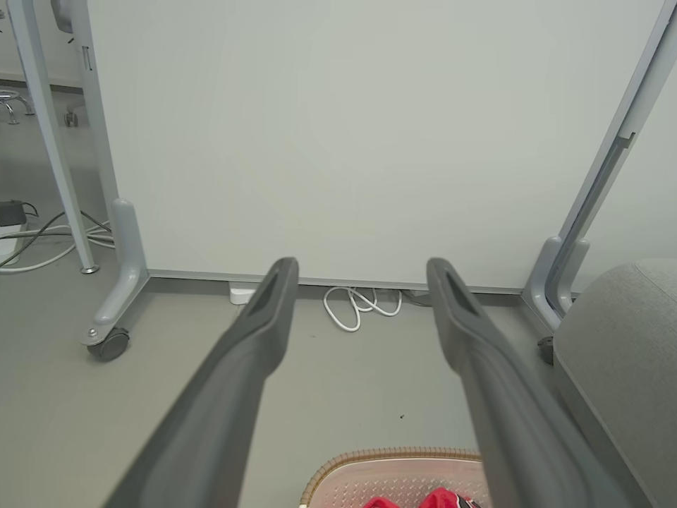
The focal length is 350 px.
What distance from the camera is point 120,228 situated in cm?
71.7

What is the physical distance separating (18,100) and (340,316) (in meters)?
2.409

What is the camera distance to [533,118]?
24.64 inches

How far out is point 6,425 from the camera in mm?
558

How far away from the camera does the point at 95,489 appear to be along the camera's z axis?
49.8 cm

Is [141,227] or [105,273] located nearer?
[141,227]

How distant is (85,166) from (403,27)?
4.657 ft

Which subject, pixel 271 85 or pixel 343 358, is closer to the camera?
pixel 271 85

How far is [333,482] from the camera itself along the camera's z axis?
1.331 feet

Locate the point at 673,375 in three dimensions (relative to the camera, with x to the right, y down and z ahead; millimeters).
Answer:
(431, 159, 392)

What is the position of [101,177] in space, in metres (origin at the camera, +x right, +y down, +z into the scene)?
(-0.441, -0.144, 0.677)

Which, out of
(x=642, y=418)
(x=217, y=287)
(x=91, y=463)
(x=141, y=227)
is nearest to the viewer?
(x=642, y=418)

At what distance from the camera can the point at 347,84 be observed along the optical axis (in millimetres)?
591

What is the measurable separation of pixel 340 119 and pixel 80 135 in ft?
5.268

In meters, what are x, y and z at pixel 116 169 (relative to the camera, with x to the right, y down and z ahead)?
(-0.410, -0.157, 0.668)

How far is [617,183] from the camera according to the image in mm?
702

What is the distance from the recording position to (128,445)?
0.553 meters

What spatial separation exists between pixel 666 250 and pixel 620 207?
0.232 m

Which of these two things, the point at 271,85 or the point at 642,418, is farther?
the point at 271,85

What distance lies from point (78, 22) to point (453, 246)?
2.589 ft

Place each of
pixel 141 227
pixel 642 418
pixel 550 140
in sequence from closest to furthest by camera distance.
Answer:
pixel 642 418 → pixel 550 140 → pixel 141 227

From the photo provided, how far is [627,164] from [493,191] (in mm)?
307

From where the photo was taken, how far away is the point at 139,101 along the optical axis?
0.603 meters
